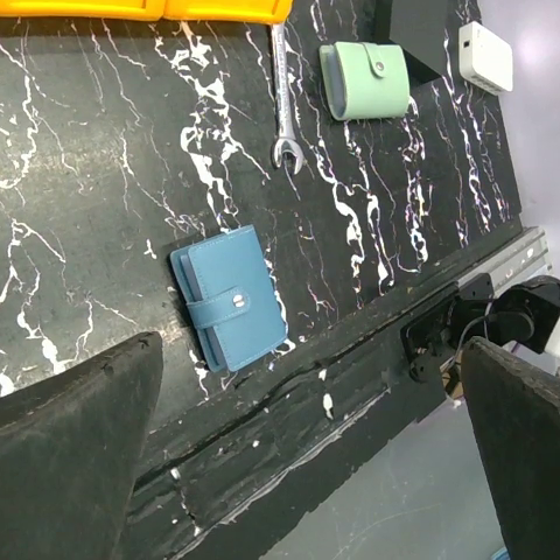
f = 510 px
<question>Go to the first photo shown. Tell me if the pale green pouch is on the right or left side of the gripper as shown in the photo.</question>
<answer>right</answer>
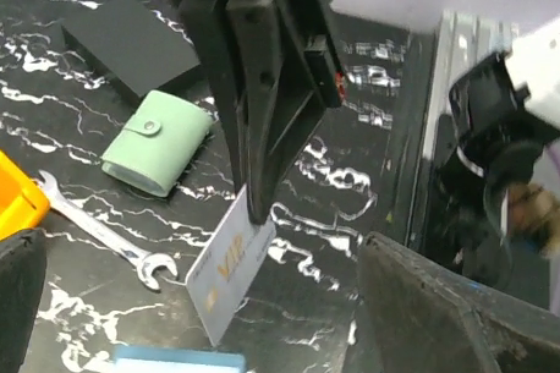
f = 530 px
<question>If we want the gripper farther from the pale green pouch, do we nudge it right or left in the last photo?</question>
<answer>right</answer>
